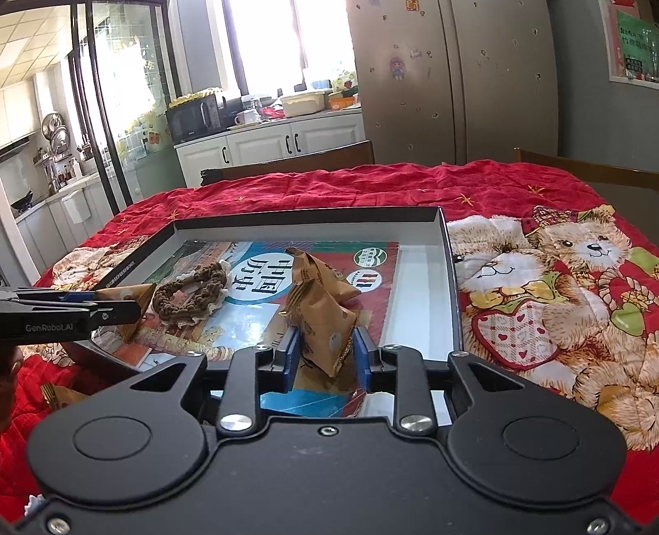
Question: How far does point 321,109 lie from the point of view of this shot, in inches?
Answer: 68.0 inches, roughly.

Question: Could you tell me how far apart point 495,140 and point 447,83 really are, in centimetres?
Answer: Around 31.6 centimetres.

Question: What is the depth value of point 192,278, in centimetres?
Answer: Estimated at 26.5 centimetres.

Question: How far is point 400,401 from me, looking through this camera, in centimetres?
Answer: 6.4 centimetres or so.

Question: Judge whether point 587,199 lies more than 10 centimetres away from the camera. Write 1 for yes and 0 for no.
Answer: 1

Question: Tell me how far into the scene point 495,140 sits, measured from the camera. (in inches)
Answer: 43.0 inches or so.

